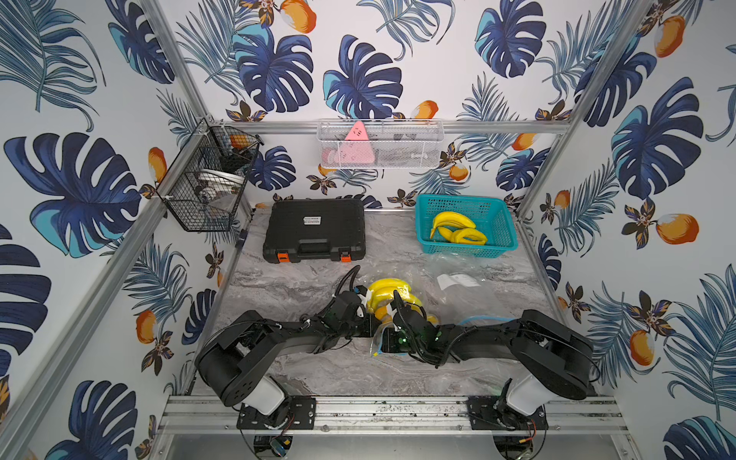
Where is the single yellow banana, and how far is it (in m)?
(466, 235), 1.054 m
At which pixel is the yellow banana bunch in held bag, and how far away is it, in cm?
(450, 219), 110.7 cm
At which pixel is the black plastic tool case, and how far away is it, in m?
(318, 230), 1.082 m
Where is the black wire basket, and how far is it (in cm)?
(218, 170), 82.4 cm
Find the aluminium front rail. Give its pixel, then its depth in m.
(335, 416), 0.772 m
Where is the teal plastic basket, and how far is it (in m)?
(491, 216), 1.169 m
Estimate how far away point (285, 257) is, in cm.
103.0
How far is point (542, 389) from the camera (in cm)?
51.8
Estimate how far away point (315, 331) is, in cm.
63.3
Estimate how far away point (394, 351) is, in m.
0.777
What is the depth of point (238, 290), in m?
1.001
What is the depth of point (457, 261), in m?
1.047
